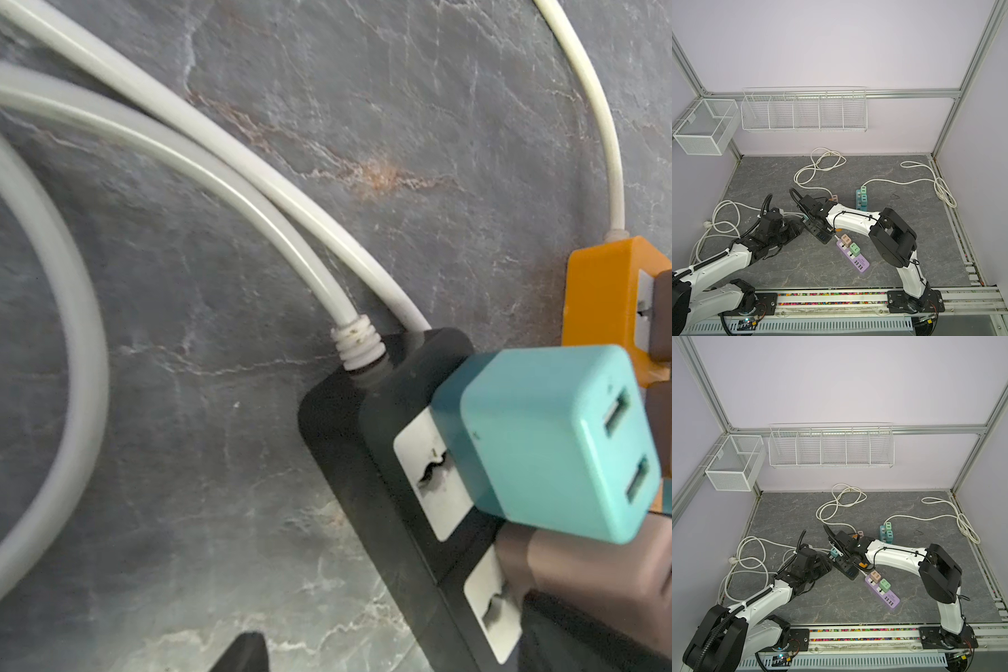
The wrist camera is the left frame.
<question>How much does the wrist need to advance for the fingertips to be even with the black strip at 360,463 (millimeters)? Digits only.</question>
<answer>39</answer>
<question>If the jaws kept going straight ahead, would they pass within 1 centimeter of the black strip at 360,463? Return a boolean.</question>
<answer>False</answer>
